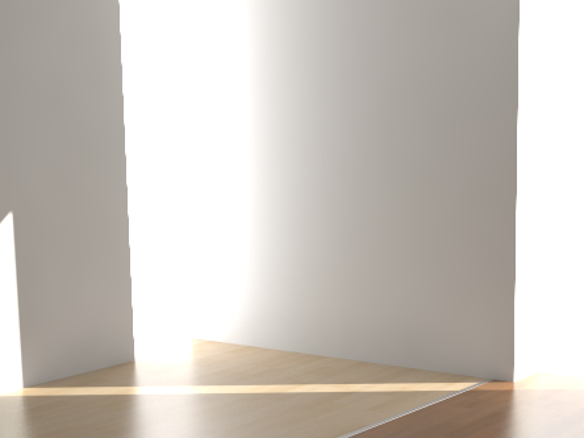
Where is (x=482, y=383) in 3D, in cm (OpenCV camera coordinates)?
(99, 86, 604)

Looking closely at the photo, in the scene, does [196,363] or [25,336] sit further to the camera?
[196,363]

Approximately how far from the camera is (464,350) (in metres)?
6.24

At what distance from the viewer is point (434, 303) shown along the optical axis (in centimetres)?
633

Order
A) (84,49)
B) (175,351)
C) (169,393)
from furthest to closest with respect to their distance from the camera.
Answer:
(175,351)
(84,49)
(169,393)

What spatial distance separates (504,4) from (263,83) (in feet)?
5.26

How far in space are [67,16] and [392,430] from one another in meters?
2.85

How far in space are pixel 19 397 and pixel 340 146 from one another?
2242 mm

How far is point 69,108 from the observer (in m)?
6.36

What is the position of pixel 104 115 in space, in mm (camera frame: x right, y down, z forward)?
(-1039, -571, 6562)

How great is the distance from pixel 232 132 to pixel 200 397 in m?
1.91

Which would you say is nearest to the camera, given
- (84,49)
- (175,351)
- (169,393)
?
(169,393)

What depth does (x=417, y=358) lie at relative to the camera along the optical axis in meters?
6.42

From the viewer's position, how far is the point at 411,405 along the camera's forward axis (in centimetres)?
560

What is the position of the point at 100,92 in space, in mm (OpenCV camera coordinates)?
(-1055, -690, 6532)

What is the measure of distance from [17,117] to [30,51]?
1.15ft

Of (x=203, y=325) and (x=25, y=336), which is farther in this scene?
(x=203, y=325)

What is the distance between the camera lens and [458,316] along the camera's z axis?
6242mm

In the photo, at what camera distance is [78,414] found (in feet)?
18.2

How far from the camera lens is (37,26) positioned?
6175mm

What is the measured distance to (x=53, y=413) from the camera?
18.3ft

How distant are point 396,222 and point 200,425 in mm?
1769

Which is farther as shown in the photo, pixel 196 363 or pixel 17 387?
pixel 196 363
